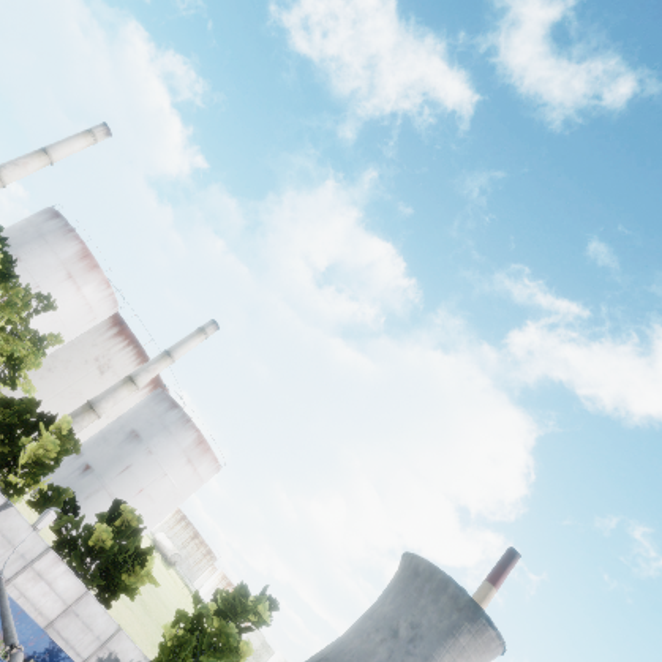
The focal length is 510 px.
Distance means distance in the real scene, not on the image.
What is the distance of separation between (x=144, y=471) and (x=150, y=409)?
23.6 feet

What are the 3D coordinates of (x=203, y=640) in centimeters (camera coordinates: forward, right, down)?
(2788, -710, 1653)

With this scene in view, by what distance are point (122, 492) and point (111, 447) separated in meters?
5.06

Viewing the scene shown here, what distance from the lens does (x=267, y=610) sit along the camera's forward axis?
2954 cm

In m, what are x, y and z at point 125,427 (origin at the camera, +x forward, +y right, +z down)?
(57.90, -24.28, 11.02)

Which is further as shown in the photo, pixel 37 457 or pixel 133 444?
pixel 133 444

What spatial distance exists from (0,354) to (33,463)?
17.2 feet

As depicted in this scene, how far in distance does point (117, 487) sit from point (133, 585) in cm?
3134

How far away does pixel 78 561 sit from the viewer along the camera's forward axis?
25.0 metres

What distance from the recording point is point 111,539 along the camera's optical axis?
2677 centimetres

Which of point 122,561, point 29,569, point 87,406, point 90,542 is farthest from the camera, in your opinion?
point 87,406

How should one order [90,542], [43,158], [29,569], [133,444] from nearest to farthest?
[29,569]
[90,542]
[43,158]
[133,444]

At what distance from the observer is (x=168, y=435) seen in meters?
57.6

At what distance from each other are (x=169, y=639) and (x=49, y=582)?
7556mm

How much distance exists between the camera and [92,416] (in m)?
50.8

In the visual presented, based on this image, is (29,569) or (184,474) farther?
(184,474)

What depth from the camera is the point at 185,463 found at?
5818 centimetres

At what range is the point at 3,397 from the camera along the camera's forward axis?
22.8 meters

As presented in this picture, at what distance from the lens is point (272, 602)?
98.8 ft

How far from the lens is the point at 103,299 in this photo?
163 feet

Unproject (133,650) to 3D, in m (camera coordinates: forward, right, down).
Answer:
(25.05, -9.83, 15.47)

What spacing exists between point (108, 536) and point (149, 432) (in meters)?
32.8

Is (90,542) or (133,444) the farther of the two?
(133,444)
